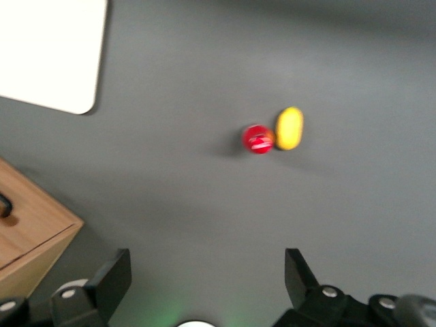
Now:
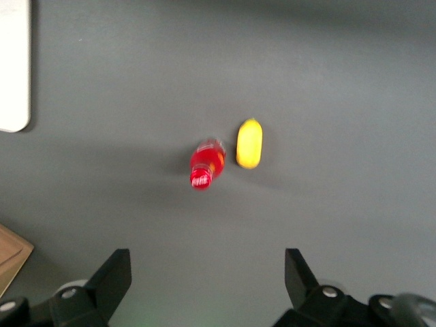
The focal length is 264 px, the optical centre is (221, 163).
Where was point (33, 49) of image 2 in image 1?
[104, 42]
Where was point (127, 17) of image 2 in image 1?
[187, 17]
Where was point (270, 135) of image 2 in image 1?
[306, 123]
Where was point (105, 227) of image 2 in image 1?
[152, 204]
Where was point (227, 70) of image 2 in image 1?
[271, 65]
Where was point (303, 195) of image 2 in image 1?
[333, 177]
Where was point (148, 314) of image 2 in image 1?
[184, 290]
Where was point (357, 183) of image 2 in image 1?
[382, 168]
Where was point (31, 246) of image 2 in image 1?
[82, 222]
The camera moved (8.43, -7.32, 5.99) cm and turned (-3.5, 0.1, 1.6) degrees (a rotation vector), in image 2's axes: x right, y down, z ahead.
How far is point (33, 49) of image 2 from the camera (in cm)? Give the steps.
Same point in image 1: (104, 42)
Lens distortion: small
Corrected for the turn = (104, 42) rotated by (3.5, -0.1, -1.6) degrees = (96, 25)
Disparity in x = 96 - 33 = 63 px
Pixels from centre = 96 - 221 = -125 px
Depth = (focal length * move right - pixels from centre * move ahead) / disparity = (264 * 8.43 - (-125) * 5.99) / 63 = (2225.52 - (-748.75)) / 63 = 2974.27 / 63 = 47.2 cm
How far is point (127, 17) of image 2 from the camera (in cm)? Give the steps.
Same point in image 1: (187, 17)
Lens distortion: small
Corrected for the turn = (187, 17) rotated by (3.5, -0.1, -1.6) degrees = (181, -4)
Disparity in x = 181 - 127 = 54 px
Pixels from centre = 181 - 221 = -40 px
Depth = (focal length * move right - pixels from centre * move ahead) / disparity = (264 * 8.43 - (-40) * 5.99) / 54 = (2225.52 - (-239.6)) / 54 = 2465.12 / 54 = 45.7 cm
